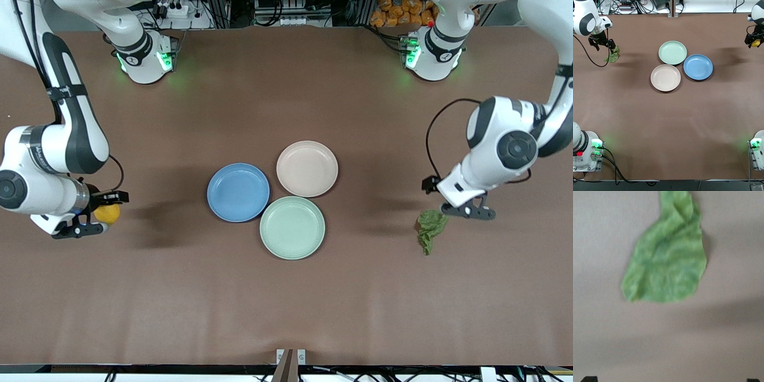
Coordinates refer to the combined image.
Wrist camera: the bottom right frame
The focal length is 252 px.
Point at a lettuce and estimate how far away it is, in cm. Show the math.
Pixel: (667, 254)
Edge pixels: (647, 229), (704, 249)
Size in the image = √((704 − 647)² + (249 − 229)²) = 60 px
Actual size ≈ 6.2 cm
Distance = focal length × actual size ÷ size in the image = 252 × 6.2 ÷ 60 = 26.0 cm
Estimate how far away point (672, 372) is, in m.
0.310
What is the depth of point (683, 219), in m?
0.244
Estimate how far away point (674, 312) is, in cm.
29.0
